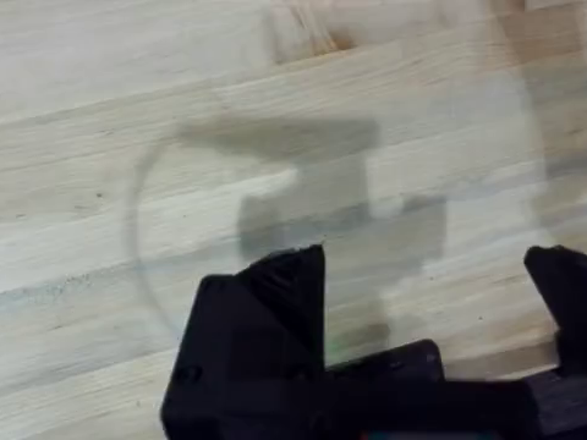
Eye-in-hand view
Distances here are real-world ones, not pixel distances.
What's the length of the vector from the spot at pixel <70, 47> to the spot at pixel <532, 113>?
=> 419mm
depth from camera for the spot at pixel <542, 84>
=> 411mm
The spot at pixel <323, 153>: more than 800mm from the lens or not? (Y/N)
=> N
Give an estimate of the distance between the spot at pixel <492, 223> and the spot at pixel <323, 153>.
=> 181mm
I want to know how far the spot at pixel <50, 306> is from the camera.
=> 418mm
